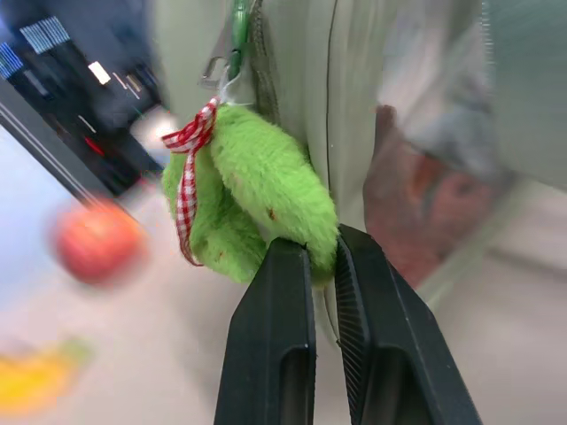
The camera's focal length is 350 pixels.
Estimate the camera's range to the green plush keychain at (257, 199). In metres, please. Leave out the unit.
0.09

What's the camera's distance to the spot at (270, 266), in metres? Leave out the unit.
0.07

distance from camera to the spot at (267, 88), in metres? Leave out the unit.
0.10

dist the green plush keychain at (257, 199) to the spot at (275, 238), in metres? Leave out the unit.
0.01

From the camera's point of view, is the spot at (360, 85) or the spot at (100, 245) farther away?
spot at (100, 245)

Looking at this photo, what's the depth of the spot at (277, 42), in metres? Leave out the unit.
0.09

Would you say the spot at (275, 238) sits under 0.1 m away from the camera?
yes

